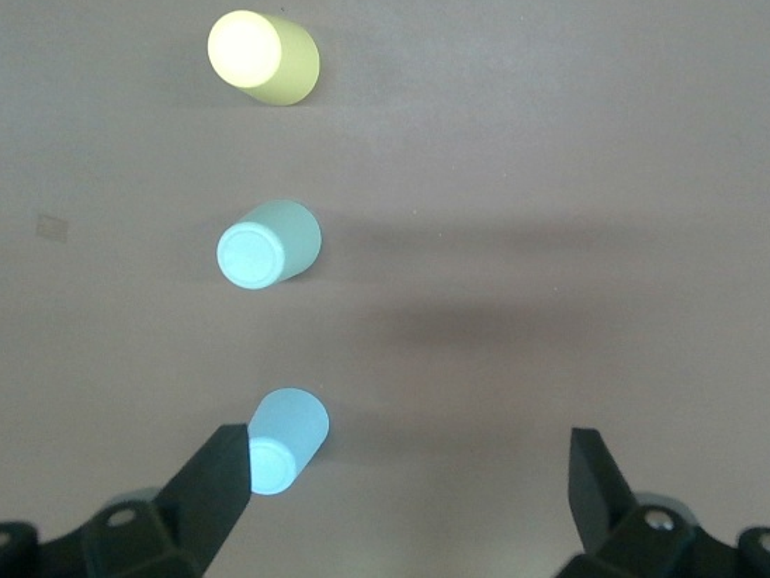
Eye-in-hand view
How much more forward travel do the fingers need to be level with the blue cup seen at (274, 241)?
Approx. 279 mm
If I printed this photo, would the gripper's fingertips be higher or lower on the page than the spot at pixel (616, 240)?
Lower
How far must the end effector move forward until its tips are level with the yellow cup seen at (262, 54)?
Approx. 262 mm
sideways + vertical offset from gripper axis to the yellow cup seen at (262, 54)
Left: 128 mm, up: 171 mm
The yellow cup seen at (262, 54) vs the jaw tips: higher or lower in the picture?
Higher
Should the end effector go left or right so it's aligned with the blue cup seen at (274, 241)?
Left
